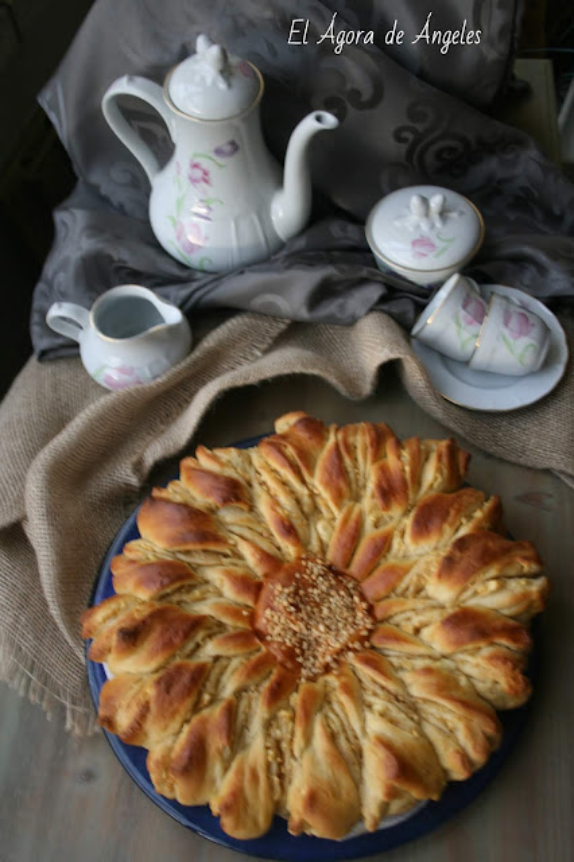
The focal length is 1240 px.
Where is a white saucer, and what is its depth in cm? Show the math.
Location: (497, 384)
Edge pixels: (435, 388), (566, 342)
Apparent span = √((566 - 435)² + (388 - 342)²) = 139 px
True span ≈ 11.7 cm
Distance from the camera = focal length · true span / apparent span = 1240 · 11.7 / 139 = 104.4 cm
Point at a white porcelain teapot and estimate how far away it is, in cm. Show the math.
Location: (218, 162)
Edge pixels: (178, 65), (259, 259)
Apparent span = √((259 - 178)² + (259 - 65)²) = 210 px
True span ≈ 18.0 cm
Distance from the camera = focal length · true span / apparent span = 1240 · 18.0 / 210 = 106.3 cm
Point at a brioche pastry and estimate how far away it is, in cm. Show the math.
Location: (314, 628)
Edge pixels: (100, 717), (528, 543)
Apparent span = √((528 - 100)² + (717 - 543)²) = 462 px
True span ≈ 32.3 cm
Distance from the camera = focal length · true span / apparent span = 1240 · 32.3 / 462 = 86.7 cm
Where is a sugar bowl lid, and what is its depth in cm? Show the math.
Location: (425, 228)
Edge pixels: (365, 228), (483, 229)
Apparent span = √((483 - 365)² + (229 - 228)²) = 118 px
True span ≈ 9.9 cm
Distance from the camera = focal length · true span / apparent span = 1240 · 9.9 / 118 = 104.0 cm
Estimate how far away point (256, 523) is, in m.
0.92
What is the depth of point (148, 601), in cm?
87.5
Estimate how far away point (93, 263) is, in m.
1.12
